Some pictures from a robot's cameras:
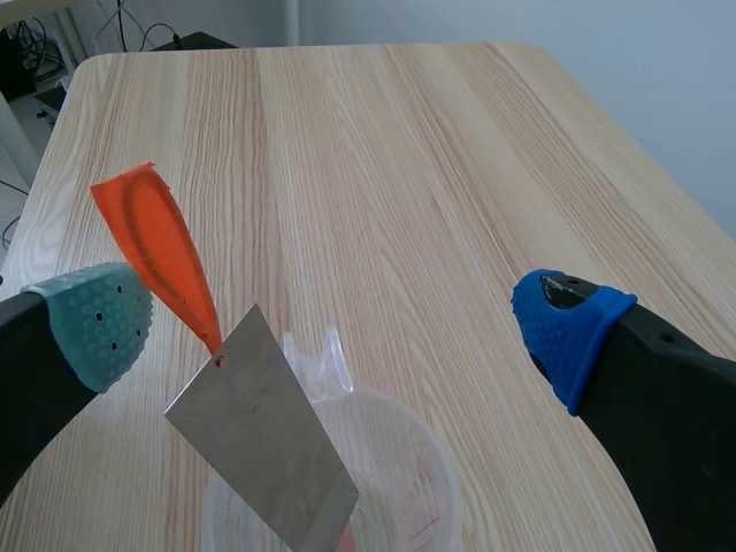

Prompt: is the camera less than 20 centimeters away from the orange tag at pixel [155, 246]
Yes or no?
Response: yes

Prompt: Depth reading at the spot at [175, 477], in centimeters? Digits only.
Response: 24.4

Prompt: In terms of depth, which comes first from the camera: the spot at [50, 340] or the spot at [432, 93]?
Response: spot at [50, 340]

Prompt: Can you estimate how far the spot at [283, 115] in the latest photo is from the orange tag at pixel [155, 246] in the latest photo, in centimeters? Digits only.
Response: 41.8

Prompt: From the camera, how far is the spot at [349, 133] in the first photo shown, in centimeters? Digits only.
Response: 46.5

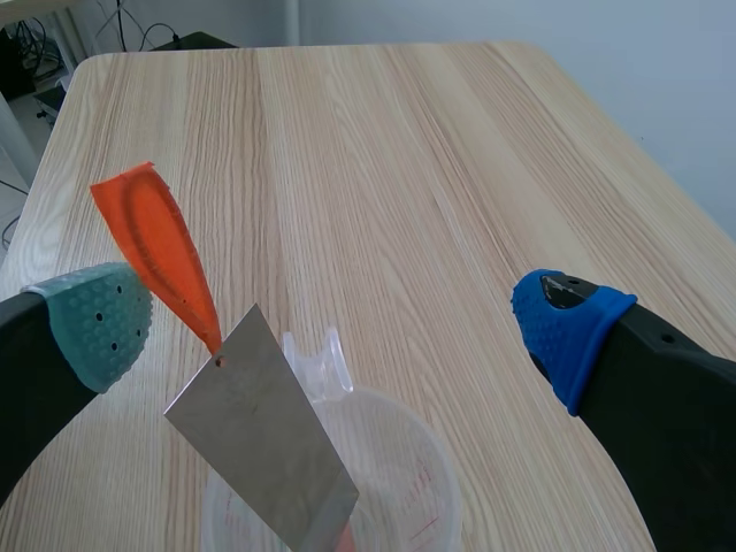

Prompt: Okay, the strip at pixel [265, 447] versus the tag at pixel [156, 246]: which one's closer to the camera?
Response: tag

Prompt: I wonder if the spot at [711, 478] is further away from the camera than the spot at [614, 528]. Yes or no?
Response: no

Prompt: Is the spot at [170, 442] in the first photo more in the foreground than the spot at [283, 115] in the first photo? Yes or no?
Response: yes

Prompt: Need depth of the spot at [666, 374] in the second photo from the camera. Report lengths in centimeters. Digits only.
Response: 7.2

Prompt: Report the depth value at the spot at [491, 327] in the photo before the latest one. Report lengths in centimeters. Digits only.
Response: 32.1

